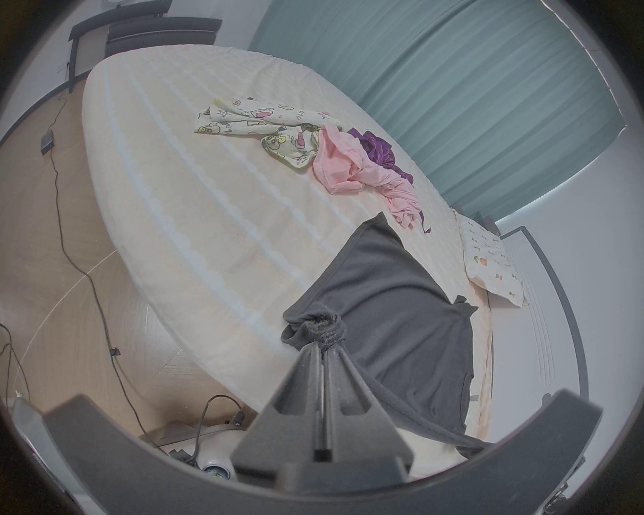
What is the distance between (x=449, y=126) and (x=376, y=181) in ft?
4.49

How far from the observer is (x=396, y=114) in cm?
112.3

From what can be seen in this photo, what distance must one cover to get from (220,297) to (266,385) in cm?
10.3

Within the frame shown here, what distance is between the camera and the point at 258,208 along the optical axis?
0.748ft

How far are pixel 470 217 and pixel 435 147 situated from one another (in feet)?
2.43

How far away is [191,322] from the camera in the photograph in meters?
0.14

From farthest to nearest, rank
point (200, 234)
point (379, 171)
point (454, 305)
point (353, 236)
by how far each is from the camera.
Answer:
point (454, 305)
point (379, 171)
point (353, 236)
point (200, 234)

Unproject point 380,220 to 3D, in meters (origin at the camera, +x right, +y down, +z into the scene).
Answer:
(0.118, -0.076, 0.336)

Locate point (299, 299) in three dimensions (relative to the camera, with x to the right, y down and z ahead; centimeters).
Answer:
(-2.7, 5.0, 20.7)

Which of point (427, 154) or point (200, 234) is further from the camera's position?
point (427, 154)

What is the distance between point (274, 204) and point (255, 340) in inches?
7.19

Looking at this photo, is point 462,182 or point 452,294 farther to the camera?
point 462,182

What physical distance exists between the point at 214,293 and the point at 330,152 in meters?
0.31

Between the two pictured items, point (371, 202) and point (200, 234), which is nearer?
point (200, 234)

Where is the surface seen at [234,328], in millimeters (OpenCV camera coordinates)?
(-88, 71, 158)

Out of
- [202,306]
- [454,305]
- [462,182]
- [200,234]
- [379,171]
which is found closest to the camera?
[202,306]

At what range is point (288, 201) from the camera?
262 mm

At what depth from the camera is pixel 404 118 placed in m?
1.11

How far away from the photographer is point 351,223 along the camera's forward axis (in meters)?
0.32

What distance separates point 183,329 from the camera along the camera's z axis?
14.0cm

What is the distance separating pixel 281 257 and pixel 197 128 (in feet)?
0.87

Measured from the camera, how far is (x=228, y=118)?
0.24 metres

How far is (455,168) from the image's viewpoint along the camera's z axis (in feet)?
3.76
